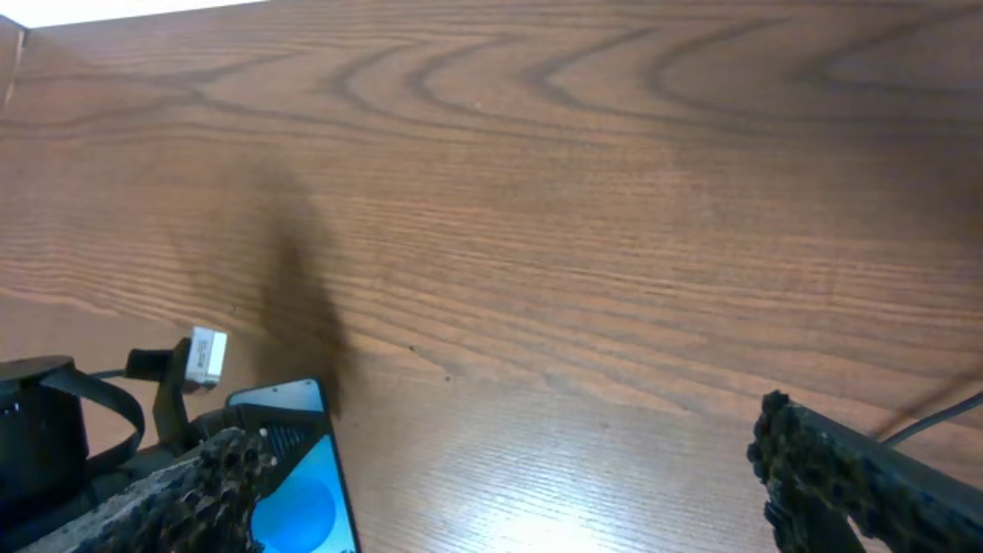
Where is the phone at (301, 523) left-right relative to the gripper fingers, and how far? 13.1 cm left
Identify whether the end effector should move up or down in the wrist image to point at the phone at (301, 523). Down
How far forward until the jaws are level with the phone at (301, 523)? 17.2 cm
